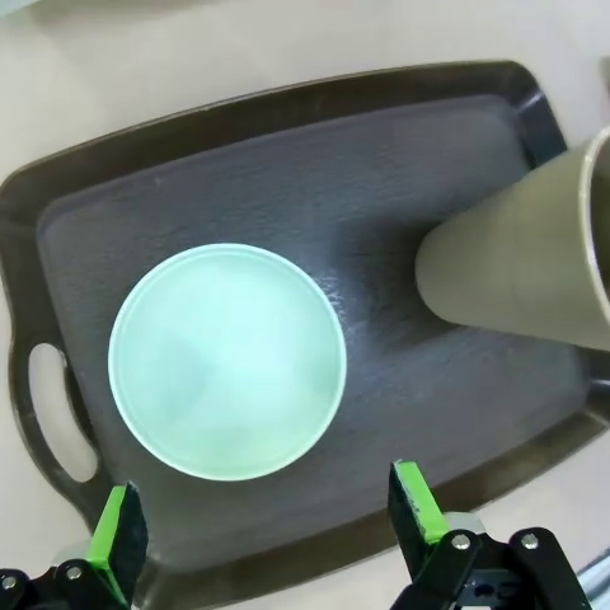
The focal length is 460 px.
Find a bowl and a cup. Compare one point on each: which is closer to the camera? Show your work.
Bowl: pixel (228, 361), depth ≈ 25.2 cm
Cup: pixel (538, 275), depth ≈ 16.4 cm
Compare the depths: 16.4 < 25.2
Answer: cup
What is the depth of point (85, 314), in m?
0.259
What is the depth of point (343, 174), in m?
0.282
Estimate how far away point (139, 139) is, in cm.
25.6
